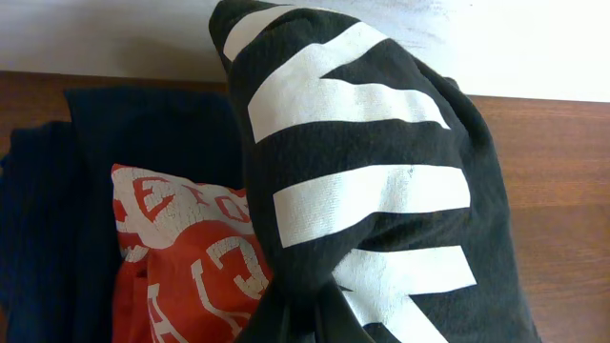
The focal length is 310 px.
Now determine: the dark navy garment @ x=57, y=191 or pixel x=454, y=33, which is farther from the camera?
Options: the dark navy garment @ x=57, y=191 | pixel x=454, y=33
pixel x=454, y=33
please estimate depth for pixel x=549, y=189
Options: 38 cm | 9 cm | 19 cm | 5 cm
38 cm
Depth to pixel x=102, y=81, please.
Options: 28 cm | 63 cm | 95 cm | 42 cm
28 cm
